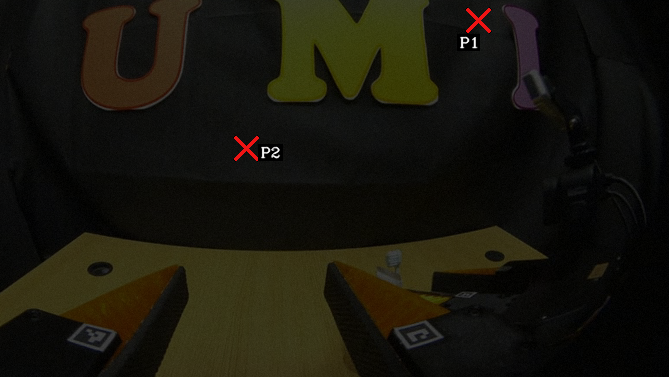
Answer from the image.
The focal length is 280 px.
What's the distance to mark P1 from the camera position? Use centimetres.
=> Approximately 49.6 centimetres.
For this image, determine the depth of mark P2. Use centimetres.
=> Approximately 47.9 centimetres.
